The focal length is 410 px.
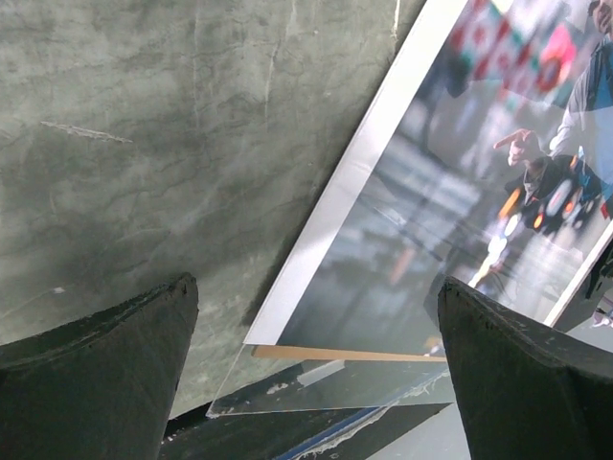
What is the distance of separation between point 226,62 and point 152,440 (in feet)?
0.360

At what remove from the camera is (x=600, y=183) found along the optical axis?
280mm

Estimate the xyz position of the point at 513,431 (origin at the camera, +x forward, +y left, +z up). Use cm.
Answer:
(8.3, -4.4, -4.2)

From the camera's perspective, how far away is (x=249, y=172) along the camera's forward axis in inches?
5.71

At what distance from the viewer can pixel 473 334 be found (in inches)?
4.26

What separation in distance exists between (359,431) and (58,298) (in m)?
0.206

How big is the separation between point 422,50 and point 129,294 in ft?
0.449

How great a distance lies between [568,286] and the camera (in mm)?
335

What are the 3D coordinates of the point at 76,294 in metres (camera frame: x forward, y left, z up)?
(0.135, 0.073, -0.021)

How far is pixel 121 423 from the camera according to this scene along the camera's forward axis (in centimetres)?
9.9

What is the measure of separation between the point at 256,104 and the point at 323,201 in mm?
45

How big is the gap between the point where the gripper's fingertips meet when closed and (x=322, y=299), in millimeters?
40

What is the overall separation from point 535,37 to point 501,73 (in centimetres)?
2.4

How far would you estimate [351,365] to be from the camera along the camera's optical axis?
22.8 cm

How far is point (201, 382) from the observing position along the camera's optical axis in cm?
18.2

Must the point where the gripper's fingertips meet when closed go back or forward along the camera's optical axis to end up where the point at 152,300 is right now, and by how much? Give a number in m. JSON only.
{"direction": "back", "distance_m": 0.034}

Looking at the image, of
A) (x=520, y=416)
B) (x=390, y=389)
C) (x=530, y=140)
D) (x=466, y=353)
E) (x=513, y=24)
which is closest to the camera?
(x=520, y=416)

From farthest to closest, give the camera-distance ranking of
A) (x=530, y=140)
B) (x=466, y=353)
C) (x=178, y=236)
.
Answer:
(x=530, y=140) > (x=178, y=236) > (x=466, y=353)

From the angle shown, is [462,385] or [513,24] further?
[513,24]

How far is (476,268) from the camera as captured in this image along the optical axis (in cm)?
24.4

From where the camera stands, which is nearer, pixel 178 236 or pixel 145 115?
pixel 145 115

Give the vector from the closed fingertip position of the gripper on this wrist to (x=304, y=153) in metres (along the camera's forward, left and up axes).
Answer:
(0.003, 0.004, 0.046)

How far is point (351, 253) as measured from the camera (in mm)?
183

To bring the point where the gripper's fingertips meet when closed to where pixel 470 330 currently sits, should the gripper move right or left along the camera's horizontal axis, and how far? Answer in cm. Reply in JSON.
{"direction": "right", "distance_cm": 4.1}

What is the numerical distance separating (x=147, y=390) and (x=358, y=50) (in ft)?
0.412

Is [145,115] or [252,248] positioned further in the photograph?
[252,248]

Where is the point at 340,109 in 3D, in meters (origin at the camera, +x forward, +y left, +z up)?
(0.151, -0.013, 0.044)
